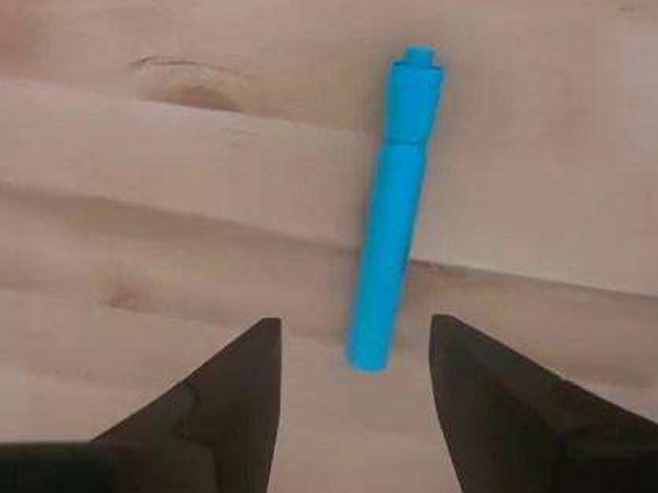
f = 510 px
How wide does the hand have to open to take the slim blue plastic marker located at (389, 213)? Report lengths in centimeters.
roughly 1.6 centimeters
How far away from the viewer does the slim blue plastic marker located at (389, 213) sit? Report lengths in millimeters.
roughly 178 millimeters
